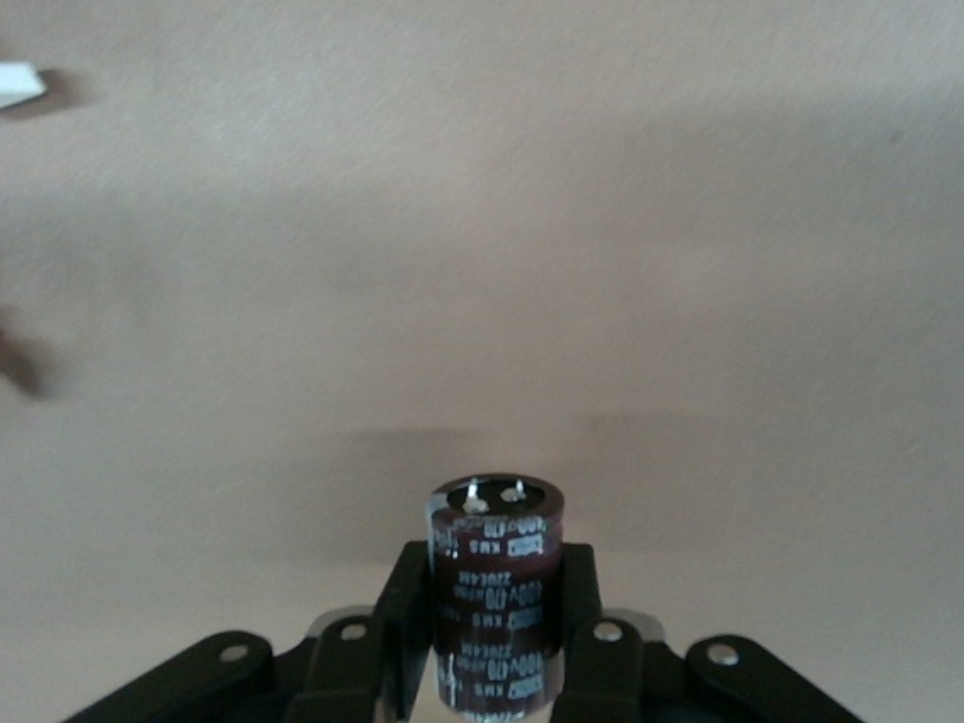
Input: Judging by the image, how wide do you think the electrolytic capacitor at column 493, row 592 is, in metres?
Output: 0.026 metres
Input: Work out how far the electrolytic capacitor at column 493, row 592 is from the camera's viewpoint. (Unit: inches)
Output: 5.1 inches
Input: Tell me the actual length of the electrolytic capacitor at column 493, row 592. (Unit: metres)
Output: 0.050 metres
